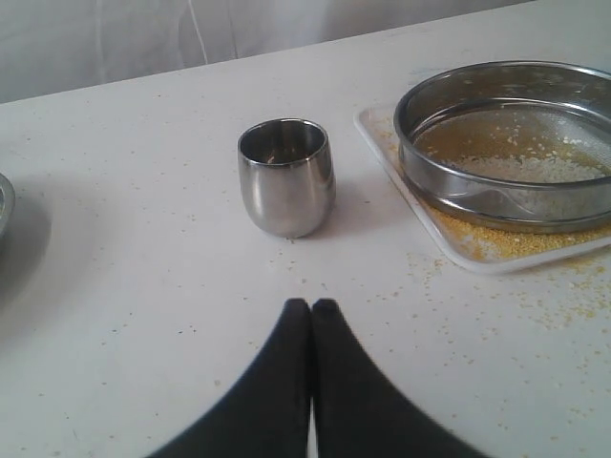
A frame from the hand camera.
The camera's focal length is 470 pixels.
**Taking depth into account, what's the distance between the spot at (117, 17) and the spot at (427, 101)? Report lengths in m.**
0.471 m

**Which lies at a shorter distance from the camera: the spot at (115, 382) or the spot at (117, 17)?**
The spot at (115, 382)

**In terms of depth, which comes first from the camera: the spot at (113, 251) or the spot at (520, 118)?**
The spot at (113, 251)

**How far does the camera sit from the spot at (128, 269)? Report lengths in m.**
0.358 m

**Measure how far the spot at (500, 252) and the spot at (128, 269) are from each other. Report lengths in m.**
0.275 m

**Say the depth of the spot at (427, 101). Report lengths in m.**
0.480 m

